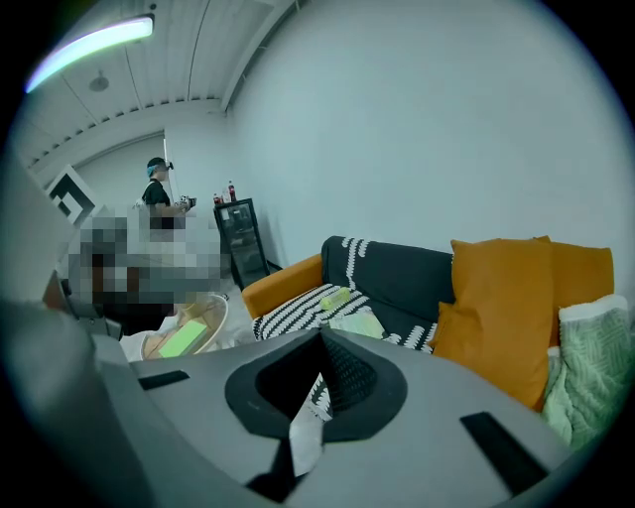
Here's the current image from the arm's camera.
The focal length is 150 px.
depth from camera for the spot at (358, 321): Its depth is about 58.8 centimetres.
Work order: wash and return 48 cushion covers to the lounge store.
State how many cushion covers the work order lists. 48 cushion covers
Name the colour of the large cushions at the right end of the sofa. orange
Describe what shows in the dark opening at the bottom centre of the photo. a pale strip with a dark pattern
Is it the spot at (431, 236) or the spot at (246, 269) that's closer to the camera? The spot at (431, 236) sits closer.
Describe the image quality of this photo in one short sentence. The fisheye view has dark corners, a cool tint and a pixelated patch on the left.
